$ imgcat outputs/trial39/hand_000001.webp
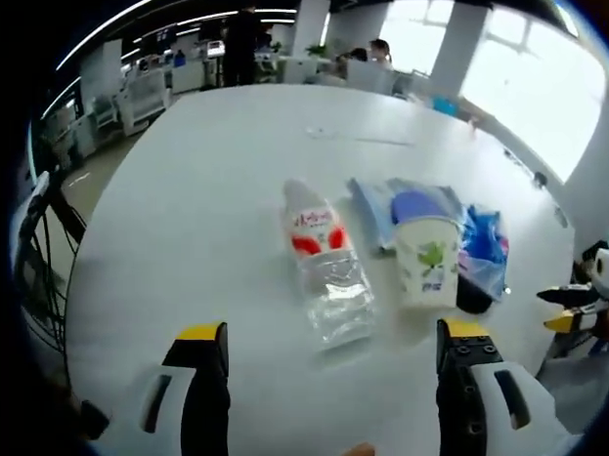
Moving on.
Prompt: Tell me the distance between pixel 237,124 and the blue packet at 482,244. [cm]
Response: around 52.1 centimeters

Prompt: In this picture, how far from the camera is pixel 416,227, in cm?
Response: around 16.7 centimeters

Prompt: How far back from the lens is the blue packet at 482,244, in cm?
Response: around 18.9 centimeters

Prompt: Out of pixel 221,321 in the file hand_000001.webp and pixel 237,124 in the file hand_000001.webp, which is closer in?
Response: pixel 221,321 in the file hand_000001.webp

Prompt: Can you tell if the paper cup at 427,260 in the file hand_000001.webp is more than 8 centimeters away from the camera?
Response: yes

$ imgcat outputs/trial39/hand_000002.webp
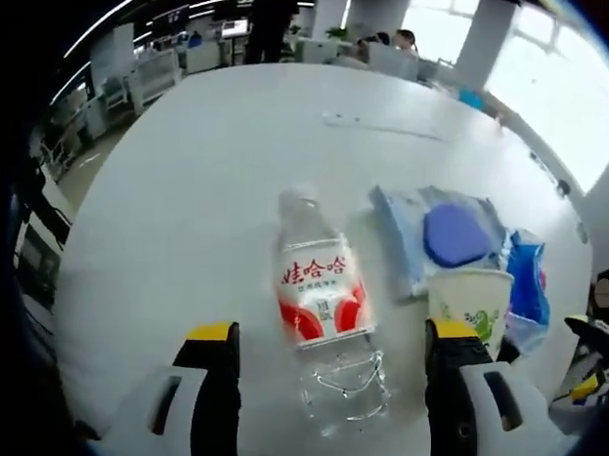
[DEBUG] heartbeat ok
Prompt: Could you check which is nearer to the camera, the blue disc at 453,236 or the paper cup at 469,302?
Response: the paper cup

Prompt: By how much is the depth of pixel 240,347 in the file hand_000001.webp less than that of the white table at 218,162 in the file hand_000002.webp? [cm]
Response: 8.9 centimeters

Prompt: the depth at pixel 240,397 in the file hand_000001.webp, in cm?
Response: around 12.1 centimeters

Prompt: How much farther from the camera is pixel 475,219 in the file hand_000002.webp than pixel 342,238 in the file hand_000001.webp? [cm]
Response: 3.6 centimeters

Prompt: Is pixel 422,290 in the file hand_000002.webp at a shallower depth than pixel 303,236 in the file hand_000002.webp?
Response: no

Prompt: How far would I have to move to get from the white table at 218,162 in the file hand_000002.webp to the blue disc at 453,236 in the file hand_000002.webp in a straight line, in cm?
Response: around 28.9 centimeters

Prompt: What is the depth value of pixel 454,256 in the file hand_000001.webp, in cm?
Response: around 14.9 centimeters

